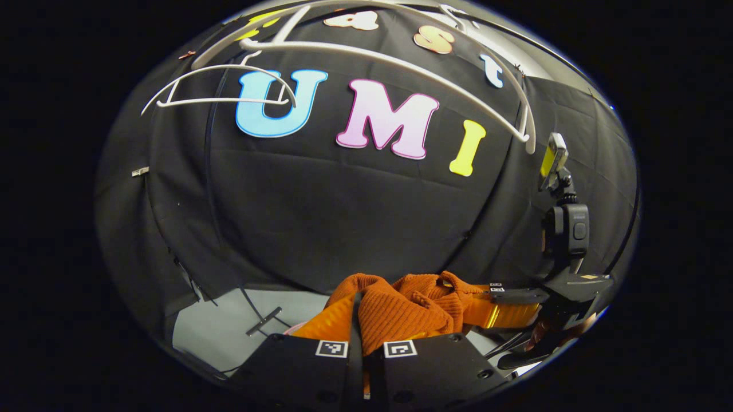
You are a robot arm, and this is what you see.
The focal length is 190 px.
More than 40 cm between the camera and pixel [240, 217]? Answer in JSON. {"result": true}
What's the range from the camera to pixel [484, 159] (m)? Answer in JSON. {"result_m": 0.626}
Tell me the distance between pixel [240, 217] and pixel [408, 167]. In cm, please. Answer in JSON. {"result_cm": 69.5}
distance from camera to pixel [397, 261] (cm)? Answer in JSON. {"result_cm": 85.5}
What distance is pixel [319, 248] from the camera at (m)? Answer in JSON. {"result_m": 0.757}
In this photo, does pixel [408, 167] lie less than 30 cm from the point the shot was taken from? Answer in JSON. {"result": false}
